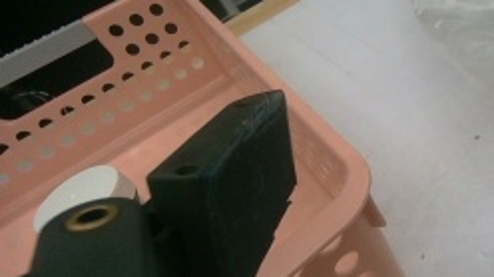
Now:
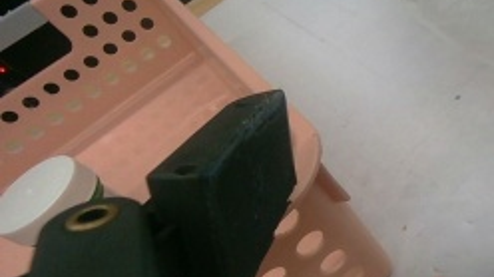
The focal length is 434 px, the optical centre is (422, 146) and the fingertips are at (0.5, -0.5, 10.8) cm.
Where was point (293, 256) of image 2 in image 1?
[331, 273]
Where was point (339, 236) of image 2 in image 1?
[371, 258]
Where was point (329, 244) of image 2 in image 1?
[362, 265]
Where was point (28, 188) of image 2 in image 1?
[73, 193]
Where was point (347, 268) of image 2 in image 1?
out of view
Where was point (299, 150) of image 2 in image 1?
[351, 180]
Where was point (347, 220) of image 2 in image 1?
[380, 244]
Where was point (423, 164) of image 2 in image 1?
[442, 197]
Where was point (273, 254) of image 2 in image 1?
[314, 269]
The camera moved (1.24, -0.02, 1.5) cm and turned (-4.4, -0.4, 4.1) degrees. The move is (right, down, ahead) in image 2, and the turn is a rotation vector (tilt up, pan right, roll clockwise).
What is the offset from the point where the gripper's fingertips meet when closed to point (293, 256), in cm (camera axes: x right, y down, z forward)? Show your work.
Match in image 1: (331, 273)
Lens distortion: small
With the camera's turn undone = (331, 273) rotated by (4.4, 0.4, -4.1) degrees = (344, 243)
Disparity in x = 344 − 293 = 51 px
Pixels from centre = 344 − 422 = -78 px
Depth = (focal length × move right − pixels from centre × move ahead) / disparity = (434 × 1.24 − (-78) × 1.5) / 51 = (538.16 − (-117)) / 51 = 655.16 / 51 = 12.8 cm
Right of the camera = (x − centre x) × depth / focal length = (293 − 422) × 12.8 / 434 = -3.8 cm
Down from the camera = (y − centre y) × depth / focal length = (256 − 146) × 12.8 / 434 = 3.2 cm
From the fingertips = (right, down, depth) − fingertips = (-3.8, 3.2, 12.8) − (0.5, -0.5, 10.8) = (-4.3, 3.7, 2.0) cm
Would closing now pinch that exact spot? no
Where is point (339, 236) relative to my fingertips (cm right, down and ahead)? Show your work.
Match in image 1: (371, 258)
Lens distortion: small
With the camera's turn undone = (371, 258) rotated by (4.4, 0.4, -4.1) degrees = (382, 226)
Disparity in x = 382 − 339 = 43 px
Pixels from centre = 382 − 422 = -40 px
Depth = (focal length × move right − pixels from centre × move ahead) / disparity = (434 × 1.24 − (-40) × 1.5) / 43 = (538.16 − (-60)) / 43 = 598.16 / 43 = 13.9 cm
Right of the camera = (x − centre x) × depth / focal length = (339 − 422) × 13.9 / 434 = -2.7 cm
Down from the camera = (y − centre y) × depth / focal length = (236 − 146) × 13.9 / 434 = 2.9 cm
From the fingertips = (right, down, depth) − fingertips = (-2.7, 2.9, 13.9) − (0.5, -0.5, 10.8) = (-3.2, 3.4, 3.1) cm
Would closing now pinch that exact spot? no
